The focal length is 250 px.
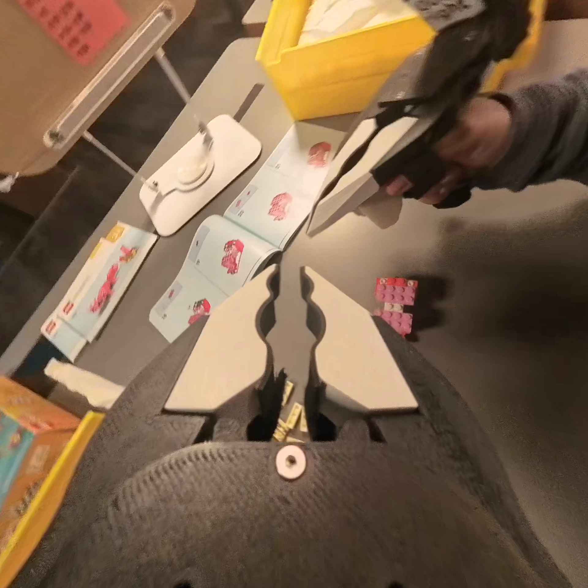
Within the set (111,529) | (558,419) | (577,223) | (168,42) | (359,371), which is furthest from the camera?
(168,42)

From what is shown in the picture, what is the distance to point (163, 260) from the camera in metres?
0.399

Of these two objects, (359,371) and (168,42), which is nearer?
(359,371)

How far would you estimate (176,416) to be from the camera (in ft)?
0.204

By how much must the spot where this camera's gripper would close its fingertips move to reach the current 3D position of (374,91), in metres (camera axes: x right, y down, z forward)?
(0.105, -0.249, 0.169)

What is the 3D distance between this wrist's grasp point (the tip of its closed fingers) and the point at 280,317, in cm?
15.4

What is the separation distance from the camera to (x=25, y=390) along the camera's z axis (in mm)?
393

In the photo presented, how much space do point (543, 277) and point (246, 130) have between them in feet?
1.496

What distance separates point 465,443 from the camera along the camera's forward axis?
5.7 centimetres

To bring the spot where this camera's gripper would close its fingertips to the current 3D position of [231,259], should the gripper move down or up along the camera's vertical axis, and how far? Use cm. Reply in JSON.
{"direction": "up", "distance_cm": 3.0}

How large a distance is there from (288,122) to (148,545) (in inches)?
19.08

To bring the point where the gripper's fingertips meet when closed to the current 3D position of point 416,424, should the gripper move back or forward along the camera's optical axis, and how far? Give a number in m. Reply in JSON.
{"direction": "back", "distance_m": 0.091}

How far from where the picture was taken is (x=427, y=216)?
0.278 meters

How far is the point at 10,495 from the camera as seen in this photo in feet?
0.885

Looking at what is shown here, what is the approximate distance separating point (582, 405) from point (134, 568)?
0.966 ft

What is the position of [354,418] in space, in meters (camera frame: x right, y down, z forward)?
(0.016, 0.033, 0.066)

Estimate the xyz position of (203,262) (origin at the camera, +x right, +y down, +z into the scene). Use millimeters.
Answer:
(-128, -44, 350)

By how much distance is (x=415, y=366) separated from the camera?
2.99 inches

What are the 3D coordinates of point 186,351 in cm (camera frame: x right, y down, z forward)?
(-3.5, 1.9, 8.0)

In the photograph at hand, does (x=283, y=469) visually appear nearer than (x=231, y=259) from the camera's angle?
Yes

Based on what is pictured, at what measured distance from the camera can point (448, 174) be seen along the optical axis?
0.203 metres

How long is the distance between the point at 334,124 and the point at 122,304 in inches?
17.03

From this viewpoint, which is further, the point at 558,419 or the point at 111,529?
the point at 558,419

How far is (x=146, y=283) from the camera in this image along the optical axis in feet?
1.298

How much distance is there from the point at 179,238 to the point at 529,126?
42.3 centimetres

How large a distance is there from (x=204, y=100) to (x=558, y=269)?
25.02 inches

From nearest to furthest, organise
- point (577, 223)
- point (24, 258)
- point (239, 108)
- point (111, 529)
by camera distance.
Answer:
point (111, 529) → point (577, 223) → point (239, 108) → point (24, 258)
